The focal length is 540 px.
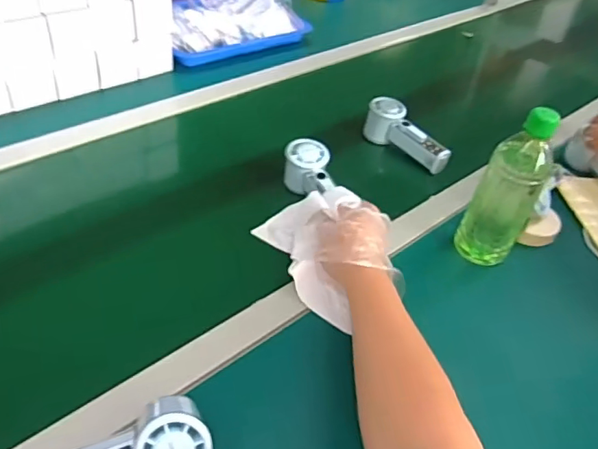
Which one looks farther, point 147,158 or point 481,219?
point 147,158

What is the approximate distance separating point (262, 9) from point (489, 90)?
2.404ft

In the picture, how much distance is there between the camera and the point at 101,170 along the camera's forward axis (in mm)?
985

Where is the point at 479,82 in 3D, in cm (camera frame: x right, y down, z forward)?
(50.4, -39.7, 152.3)

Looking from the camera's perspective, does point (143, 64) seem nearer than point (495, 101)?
Yes

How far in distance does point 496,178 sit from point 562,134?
0.459 metres

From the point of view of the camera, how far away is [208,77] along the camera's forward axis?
1.028m

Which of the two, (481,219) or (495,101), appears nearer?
(481,219)

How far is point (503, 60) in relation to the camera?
1469 mm

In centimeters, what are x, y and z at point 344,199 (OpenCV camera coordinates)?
(5.7, -3.1, 67.7)

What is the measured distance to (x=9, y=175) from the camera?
2.783 feet

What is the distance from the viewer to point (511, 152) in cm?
62.3

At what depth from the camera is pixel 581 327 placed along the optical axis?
2.150ft

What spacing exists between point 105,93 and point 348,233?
54.5 cm

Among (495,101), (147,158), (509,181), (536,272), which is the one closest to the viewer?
(509,181)

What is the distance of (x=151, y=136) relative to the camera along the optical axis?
1032 mm

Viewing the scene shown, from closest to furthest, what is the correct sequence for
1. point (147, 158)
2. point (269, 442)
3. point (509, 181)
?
point (269, 442) < point (509, 181) < point (147, 158)

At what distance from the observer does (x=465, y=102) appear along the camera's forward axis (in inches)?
61.18

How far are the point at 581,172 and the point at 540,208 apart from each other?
20.8 cm

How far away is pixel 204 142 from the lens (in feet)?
3.863

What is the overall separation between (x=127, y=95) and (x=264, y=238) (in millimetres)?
435

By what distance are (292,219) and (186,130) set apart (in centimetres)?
51.6

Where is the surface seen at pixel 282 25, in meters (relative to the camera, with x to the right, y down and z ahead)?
(-0.034, -0.411, 1.110)
